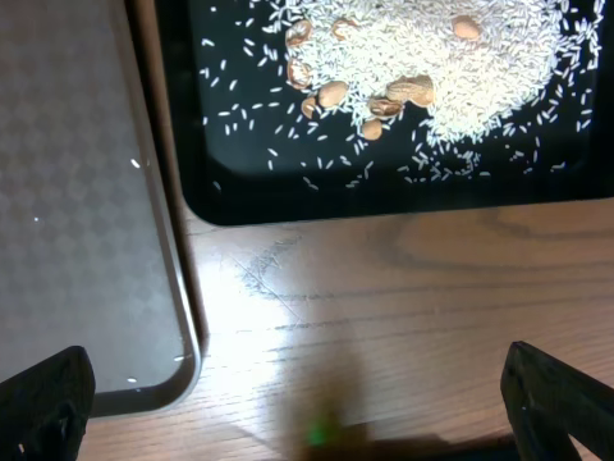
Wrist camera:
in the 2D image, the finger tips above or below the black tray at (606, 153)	below
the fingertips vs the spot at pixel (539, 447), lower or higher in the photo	higher
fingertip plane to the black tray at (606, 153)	19.0 centimeters
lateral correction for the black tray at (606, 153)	right
